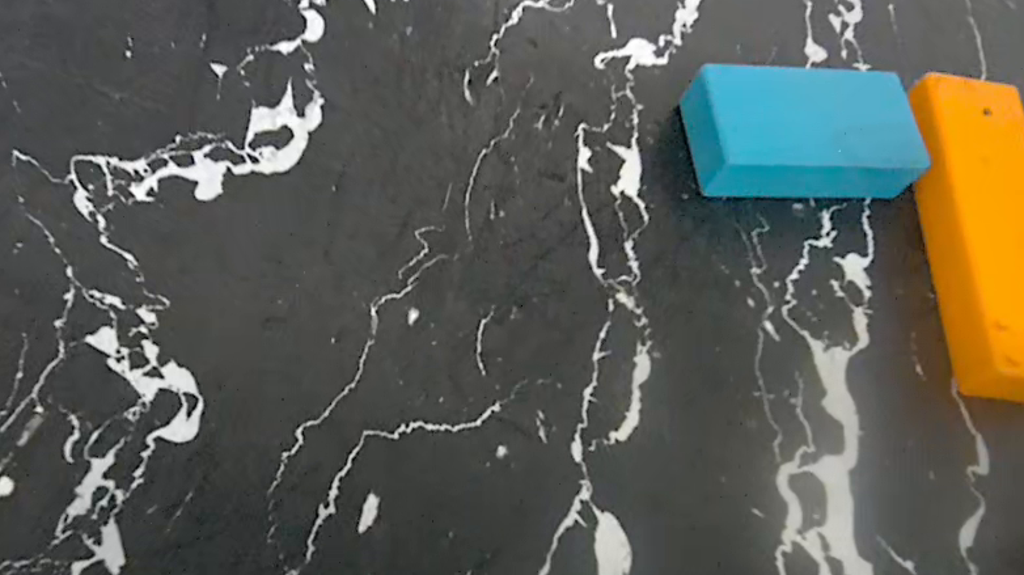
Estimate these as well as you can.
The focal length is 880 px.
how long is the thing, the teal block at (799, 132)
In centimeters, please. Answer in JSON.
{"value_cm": 6.3}
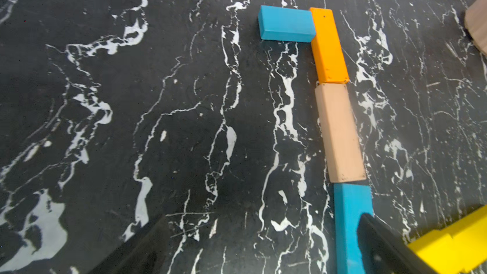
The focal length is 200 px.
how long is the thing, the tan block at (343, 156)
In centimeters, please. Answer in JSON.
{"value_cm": 8.9}
